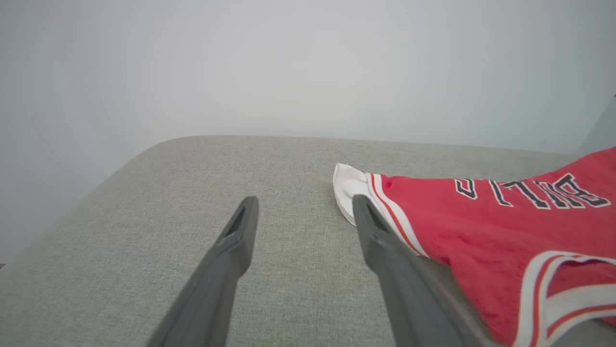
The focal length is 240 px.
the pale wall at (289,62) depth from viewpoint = 509 mm
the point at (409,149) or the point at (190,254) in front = the point at (190,254)
